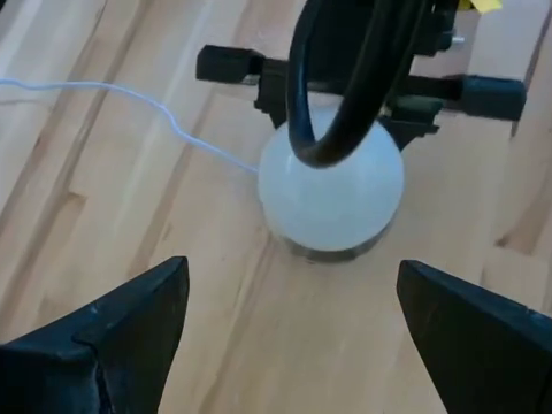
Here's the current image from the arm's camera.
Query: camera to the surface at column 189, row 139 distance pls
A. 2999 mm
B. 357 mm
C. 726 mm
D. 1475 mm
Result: B.
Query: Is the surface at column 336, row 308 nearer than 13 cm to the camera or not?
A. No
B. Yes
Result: A.
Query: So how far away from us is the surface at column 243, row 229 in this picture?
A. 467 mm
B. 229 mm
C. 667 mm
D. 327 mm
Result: D.
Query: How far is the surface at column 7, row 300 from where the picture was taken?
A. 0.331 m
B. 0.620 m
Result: A.
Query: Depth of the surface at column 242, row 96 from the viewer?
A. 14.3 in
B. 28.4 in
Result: A.
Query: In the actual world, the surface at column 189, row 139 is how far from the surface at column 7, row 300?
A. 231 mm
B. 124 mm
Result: A.
